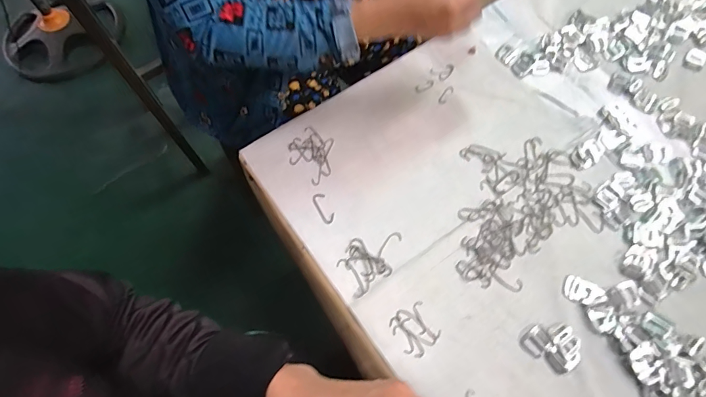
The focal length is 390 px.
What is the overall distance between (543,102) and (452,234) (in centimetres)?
25.3

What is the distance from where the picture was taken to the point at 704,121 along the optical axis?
0.54m

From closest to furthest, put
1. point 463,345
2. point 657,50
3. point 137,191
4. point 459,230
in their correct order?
point 463,345 < point 459,230 < point 657,50 < point 137,191

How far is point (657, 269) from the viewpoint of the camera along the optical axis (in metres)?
0.46

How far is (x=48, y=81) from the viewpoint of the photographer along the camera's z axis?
1.69 meters

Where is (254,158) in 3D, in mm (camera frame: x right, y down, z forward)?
(-133, -55, 530)

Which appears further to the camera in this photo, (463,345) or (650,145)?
(650,145)

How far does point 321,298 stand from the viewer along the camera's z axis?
1.501 feet

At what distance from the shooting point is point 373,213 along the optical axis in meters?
0.49

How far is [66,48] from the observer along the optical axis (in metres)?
1.68

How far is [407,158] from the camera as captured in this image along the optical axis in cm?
52.0

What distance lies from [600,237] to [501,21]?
14.53 inches

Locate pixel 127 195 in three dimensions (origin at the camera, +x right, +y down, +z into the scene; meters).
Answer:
(-0.840, -0.011, 1.460)

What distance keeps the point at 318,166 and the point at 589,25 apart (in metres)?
0.48

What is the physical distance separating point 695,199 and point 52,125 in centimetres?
194.4

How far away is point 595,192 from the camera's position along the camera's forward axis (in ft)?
1.65

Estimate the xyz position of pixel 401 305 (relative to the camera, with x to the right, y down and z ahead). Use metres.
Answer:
(0.056, 0.122, 0.447)

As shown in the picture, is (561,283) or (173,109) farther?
(173,109)

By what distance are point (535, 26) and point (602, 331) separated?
458 millimetres

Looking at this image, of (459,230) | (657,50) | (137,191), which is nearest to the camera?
(459,230)

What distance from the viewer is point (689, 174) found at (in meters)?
0.51

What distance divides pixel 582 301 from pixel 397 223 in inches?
8.95
